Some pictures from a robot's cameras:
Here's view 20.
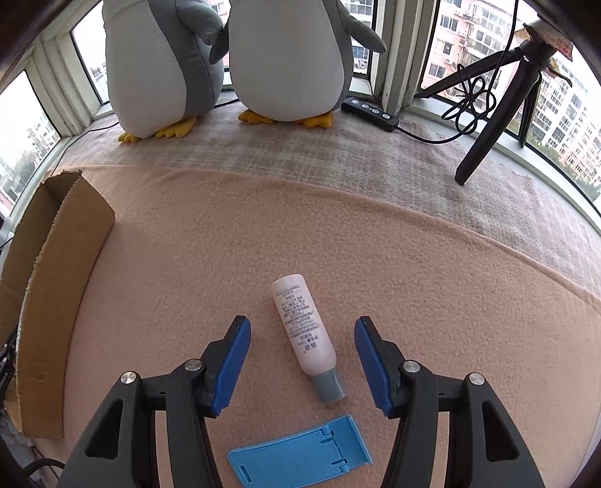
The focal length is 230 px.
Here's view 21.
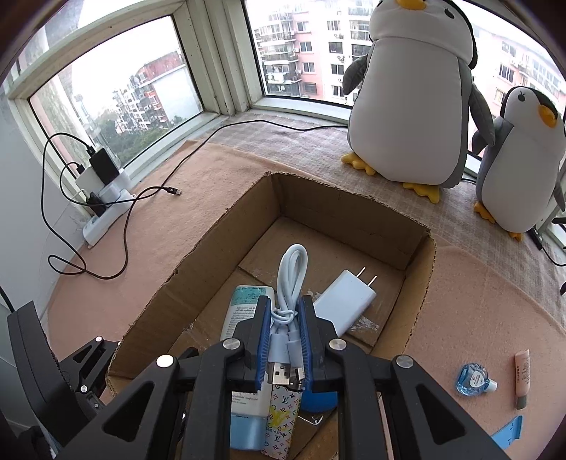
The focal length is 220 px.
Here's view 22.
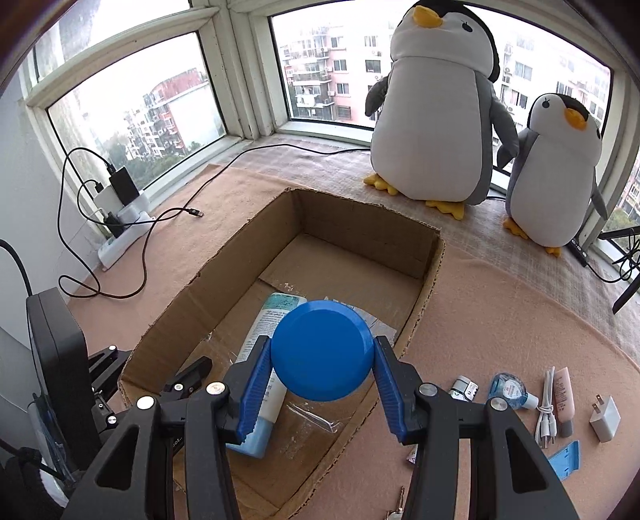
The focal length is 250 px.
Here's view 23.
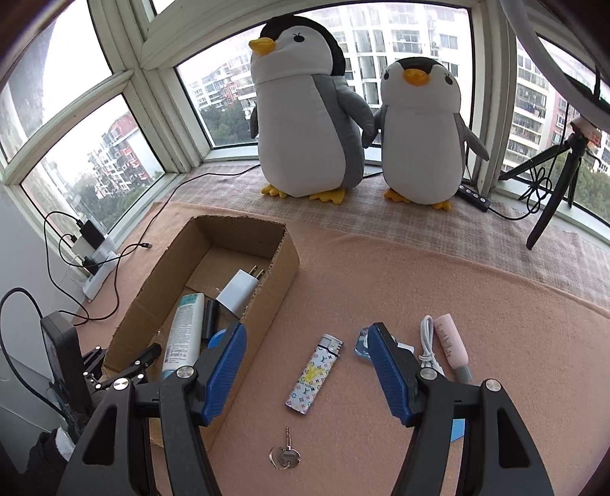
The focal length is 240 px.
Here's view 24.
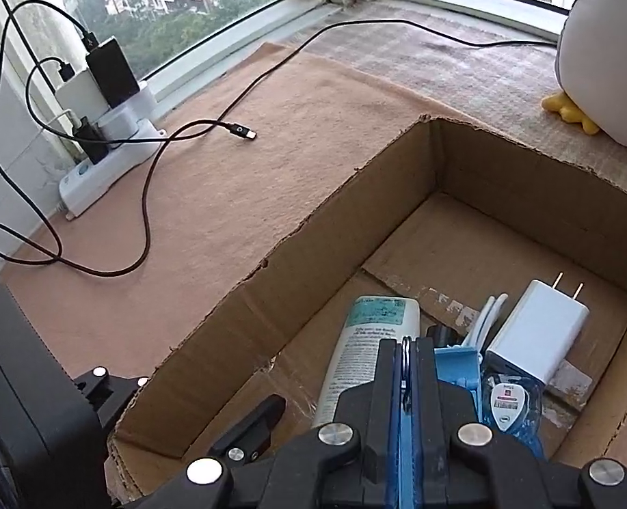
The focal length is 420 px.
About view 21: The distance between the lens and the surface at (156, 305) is 6.0 inches.
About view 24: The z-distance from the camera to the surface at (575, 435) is 6.1 inches.
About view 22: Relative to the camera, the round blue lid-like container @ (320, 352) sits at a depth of 4.1 inches.
